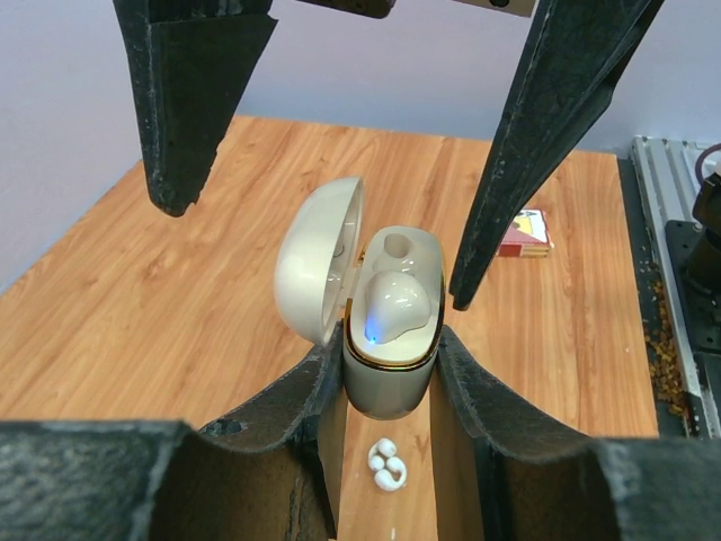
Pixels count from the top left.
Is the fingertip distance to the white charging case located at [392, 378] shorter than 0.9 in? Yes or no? no
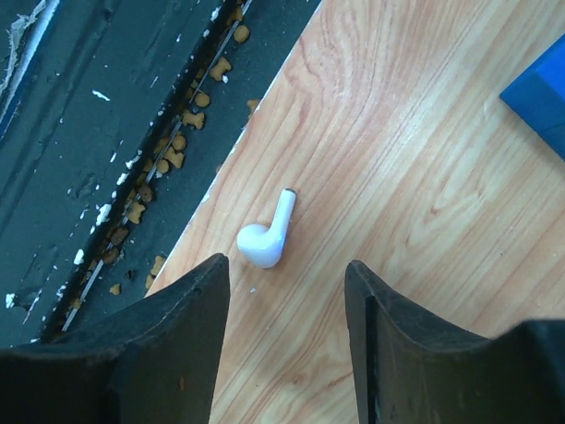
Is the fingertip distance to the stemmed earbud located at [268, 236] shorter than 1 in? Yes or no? yes
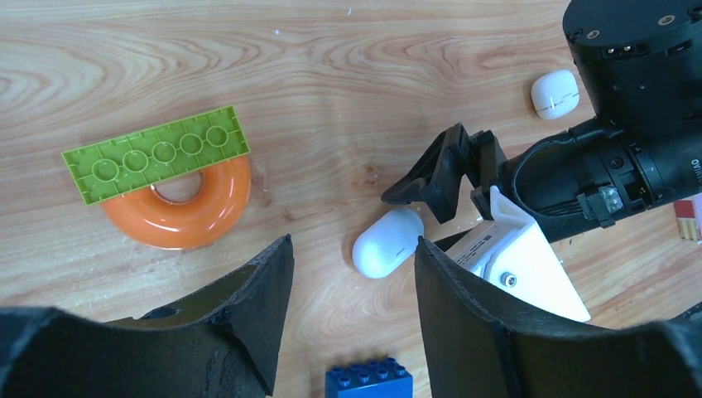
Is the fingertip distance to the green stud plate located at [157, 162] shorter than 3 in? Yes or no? no
